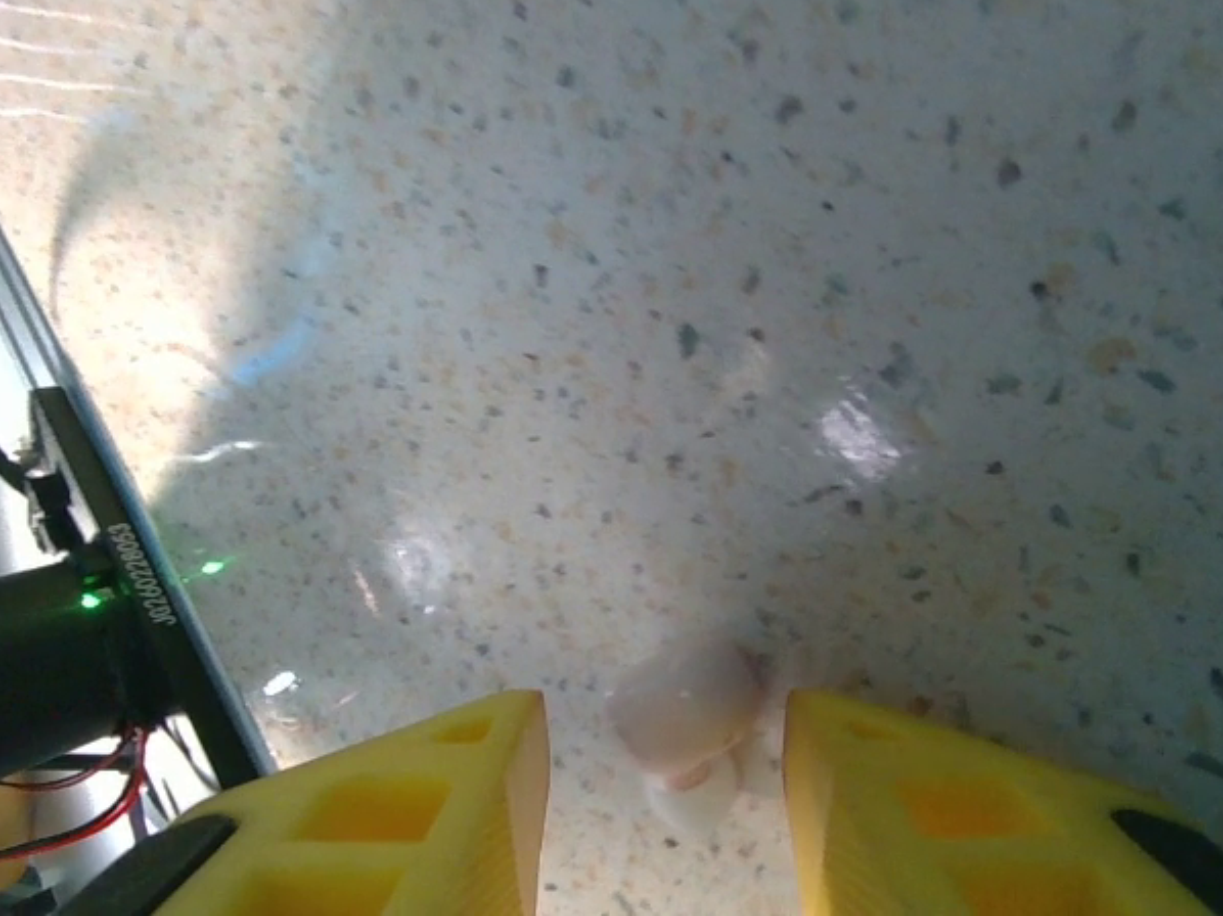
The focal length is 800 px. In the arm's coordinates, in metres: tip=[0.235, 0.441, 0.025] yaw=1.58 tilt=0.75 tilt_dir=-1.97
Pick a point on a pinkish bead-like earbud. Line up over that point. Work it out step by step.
Pinkish bead-like earbud: at (686, 712)
Spot straight below the gripper: (713, 699)
Gap right in the image ≈ -0.003 m
Gap up in the image ≈ -0.002 m
Image right, in the arm's axes = (cos(yaw), sin(yaw)) = (cos(1.58), sin(1.58)) = (-0.009, 1.000)
Image up, in the arm's axes = (-sin(yaw), cos(yaw)) = (-1.000, -0.009)
Move = gap right × image right + gap up × image up = -0.003 × (-0.009, 1.000) + (-0.002) × (-1.000, -0.009) = (0.002, -0.003) m
New position = tip + move = (0.235, 0.441) + (0.002, -0.003) = (0.237, 0.438) m
Length of the move = √(0.002² + (-0.003)²) = 0.004 m
Lined up before moving (within 0.02 m)? 0.004 < 0.02, so yes
